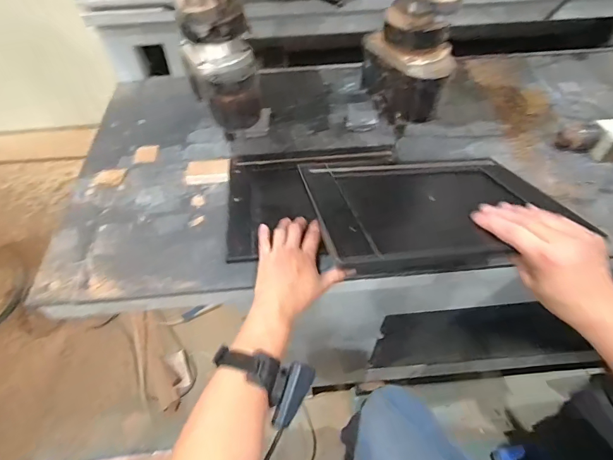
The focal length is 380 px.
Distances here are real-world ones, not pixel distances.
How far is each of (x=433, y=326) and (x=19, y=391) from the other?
1.253m

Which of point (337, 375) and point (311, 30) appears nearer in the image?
point (311, 30)

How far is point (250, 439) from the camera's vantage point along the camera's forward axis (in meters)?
0.369

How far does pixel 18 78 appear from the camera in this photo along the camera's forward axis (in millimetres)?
1802

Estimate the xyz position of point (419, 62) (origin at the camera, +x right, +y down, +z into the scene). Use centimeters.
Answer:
(14.4, -21.4, 48.8)

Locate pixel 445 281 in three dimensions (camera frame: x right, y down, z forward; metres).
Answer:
(0.262, 0.097, 0.724)

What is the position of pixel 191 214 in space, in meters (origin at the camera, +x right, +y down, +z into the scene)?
(-0.179, -0.024, 0.600)

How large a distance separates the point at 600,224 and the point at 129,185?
73.7 centimetres

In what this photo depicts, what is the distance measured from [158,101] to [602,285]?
29.92 inches

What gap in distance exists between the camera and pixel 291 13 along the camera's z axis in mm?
752

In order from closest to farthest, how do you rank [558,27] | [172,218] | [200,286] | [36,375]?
[200,286] → [172,218] → [558,27] → [36,375]

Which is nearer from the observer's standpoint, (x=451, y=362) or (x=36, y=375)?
(x=451, y=362)

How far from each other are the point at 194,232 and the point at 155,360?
2.681ft

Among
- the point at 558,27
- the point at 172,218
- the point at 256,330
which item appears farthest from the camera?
the point at 558,27

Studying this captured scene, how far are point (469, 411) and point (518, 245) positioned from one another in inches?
35.93

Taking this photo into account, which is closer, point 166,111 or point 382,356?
point 166,111

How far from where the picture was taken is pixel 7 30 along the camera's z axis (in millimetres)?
1685

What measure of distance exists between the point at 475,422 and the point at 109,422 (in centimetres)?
105.8

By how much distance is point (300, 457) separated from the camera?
1.022 meters

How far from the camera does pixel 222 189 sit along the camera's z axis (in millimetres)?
628

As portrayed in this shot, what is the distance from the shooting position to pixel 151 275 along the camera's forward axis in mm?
539

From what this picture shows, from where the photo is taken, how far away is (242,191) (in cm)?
60.3

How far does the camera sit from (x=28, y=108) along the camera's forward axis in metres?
1.898
